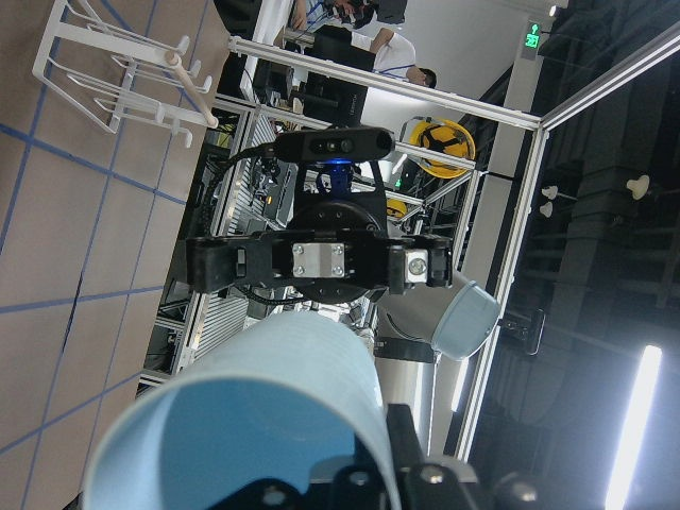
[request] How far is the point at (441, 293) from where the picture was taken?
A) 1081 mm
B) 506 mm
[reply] B) 506 mm
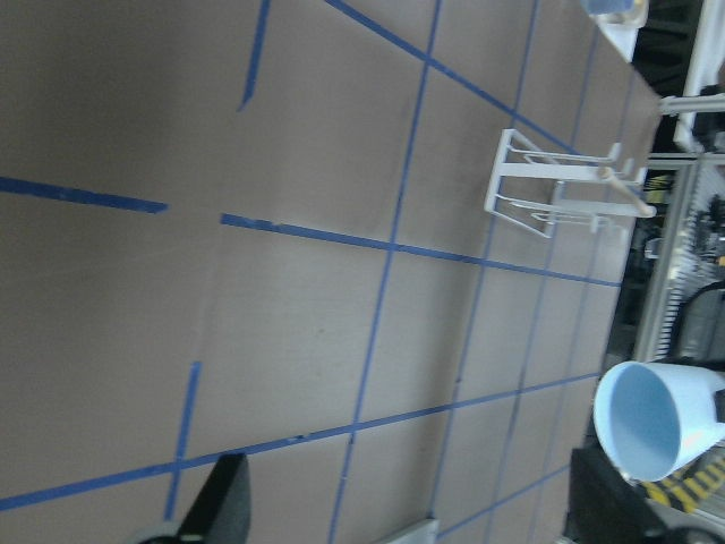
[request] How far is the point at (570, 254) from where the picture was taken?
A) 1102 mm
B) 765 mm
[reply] A) 1102 mm
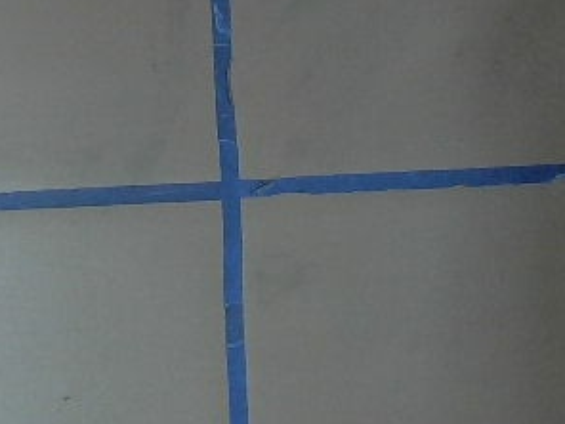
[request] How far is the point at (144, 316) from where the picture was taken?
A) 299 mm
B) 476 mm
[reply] B) 476 mm
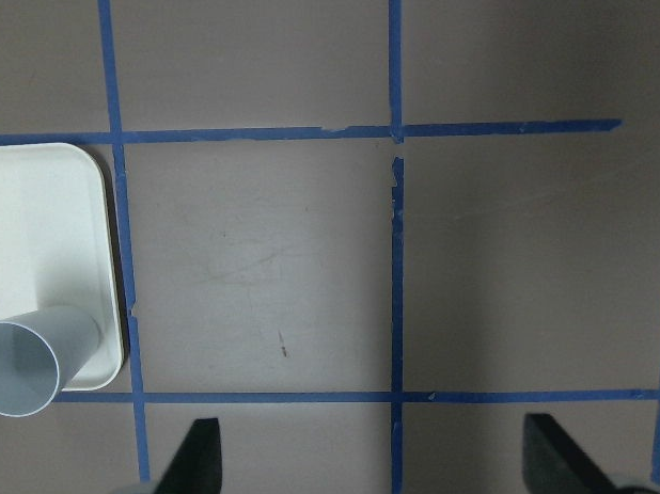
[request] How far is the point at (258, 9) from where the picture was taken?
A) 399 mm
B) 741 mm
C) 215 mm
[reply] A) 399 mm
